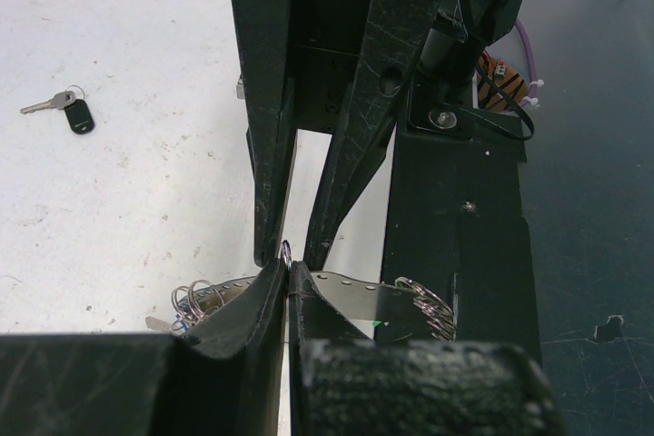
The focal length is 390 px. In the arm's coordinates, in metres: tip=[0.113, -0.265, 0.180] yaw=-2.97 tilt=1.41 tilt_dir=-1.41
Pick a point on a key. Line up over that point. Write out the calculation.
Key: at (64, 97)
Where the gripper would land: (278, 358)
Offset right in the picture ≈ -0.231 m
Offset up in the picture ≈ 0.251 m
Picture right, in the arm's axes = (cos(yaw), sin(yaw)) = (cos(-2.97), sin(-2.97)) = (-0.985, -0.171)
Picture up, in the arm's axes = (-sin(yaw), cos(yaw)) = (0.171, -0.985)
Move = offset right * picture right + offset up * picture up = -0.231 * (-0.985, -0.171) + 0.251 * (0.171, -0.985) = (0.270, -0.208) m
New position = tip + move = (0.113, -0.265) + (0.270, -0.208) = (0.383, -0.473) m
Length of the move = sqrt(0.270^2 + (-0.208)^2) = 0.341 m
Lined up before moving (within 0.02 m)? 0.341 >= 0.02, so no
